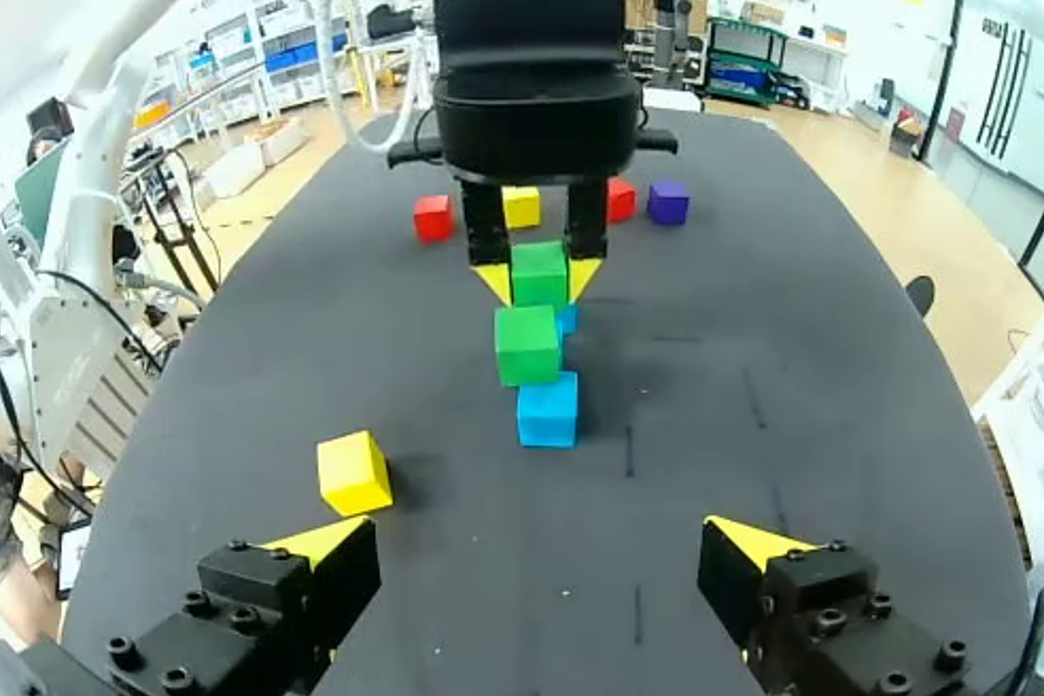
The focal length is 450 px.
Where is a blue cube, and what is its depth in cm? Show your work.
Position in the image: (548, 408)
Opposite edges: (518, 409), (576, 409)
Size in pixels = 576 - 518 = 58 px
Physical size ~ 2.9 cm
Distance from the camera = focal length * physical size / size in pixels = 450 * 2.9 / 58 = 22.5 cm
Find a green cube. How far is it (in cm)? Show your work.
Position in the image: (525, 329)
Opposite edges: (528, 308), (528, 383)
Size in pixels = 383 - 308 = 75 px
Physical size ~ 3.7 cm
Distance from the camera = focal length * physical size / size in pixels = 450 * 3.7 / 75 = 22.2 cm
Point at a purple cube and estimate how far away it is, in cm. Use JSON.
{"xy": [671, 200], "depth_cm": 37.3}
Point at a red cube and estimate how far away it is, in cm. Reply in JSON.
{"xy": [436, 223], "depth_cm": 36.5}
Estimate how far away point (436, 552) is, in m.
0.20
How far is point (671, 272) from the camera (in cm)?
34.4
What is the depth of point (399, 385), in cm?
27.3
